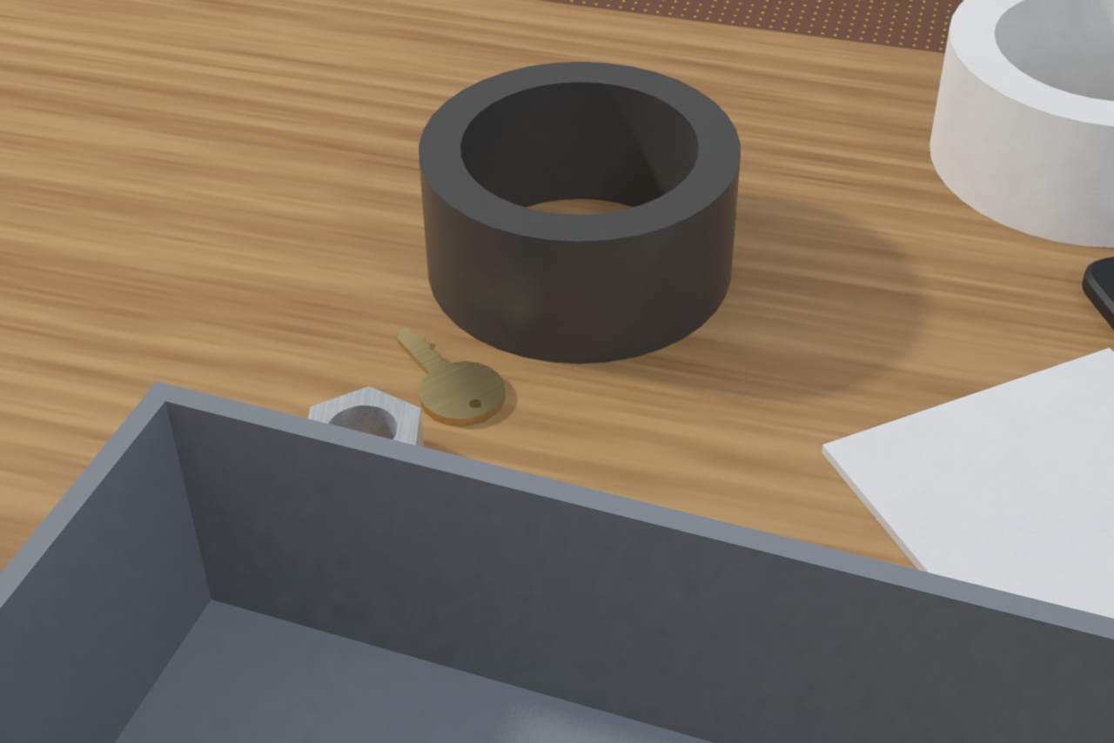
* **range delta the tile at <1002, 485> minus the spot at pixel <661, 619>:** 3.5 inches.
* **the spot at pixel <195, 739> range from camera:** 15.6 inches.
* **viewer distance to the key at <453, 385>:** 19.4 inches.
* **the spot at pixel <613, 135> camera range:** 21.7 inches.
* **the tile at <1002, 485> / the spot at pixel <195, 739> distance:** 9.2 inches.
* **camera-to-spot at pixel <475, 75> distance:** 25.0 inches.
* **farther of the spot at pixel <227, 742> and the spot at pixel <378, 30>:** The spot at pixel <378, 30>.
* **estimated depth of the spot at pixel <398, 638>:** 16.2 inches.
